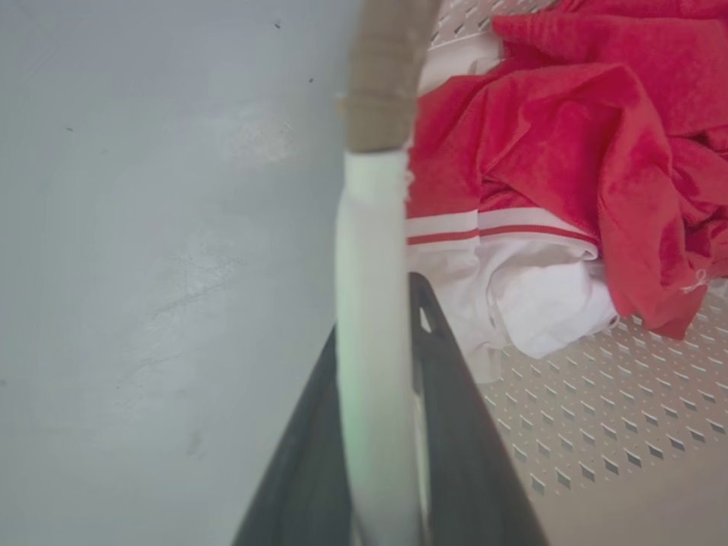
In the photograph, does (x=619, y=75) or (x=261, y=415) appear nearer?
(x=619, y=75)

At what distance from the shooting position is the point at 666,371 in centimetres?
21.4

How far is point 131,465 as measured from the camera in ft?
0.909

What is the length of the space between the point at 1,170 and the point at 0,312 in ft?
0.276

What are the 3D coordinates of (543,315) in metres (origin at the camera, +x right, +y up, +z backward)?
(0.094, -0.023, -0.188)

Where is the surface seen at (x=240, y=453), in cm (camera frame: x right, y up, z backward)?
(-8.8, -12.8, -27.7)

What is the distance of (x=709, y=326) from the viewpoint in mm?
233

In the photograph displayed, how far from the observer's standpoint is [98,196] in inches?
8.53

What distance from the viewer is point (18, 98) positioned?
20.2 centimetres

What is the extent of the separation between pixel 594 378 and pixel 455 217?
0.462 ft

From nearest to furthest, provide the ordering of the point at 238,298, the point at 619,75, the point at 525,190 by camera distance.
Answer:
the point at 619,75
the point at 525,190
the point at 238,298

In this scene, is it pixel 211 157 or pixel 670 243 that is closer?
pixel 670 243

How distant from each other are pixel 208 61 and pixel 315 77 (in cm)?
5.5

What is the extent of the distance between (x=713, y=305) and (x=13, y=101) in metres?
0.456

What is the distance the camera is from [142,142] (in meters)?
0.209

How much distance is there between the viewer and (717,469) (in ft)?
0.524

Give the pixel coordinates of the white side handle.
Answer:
[370, 319]
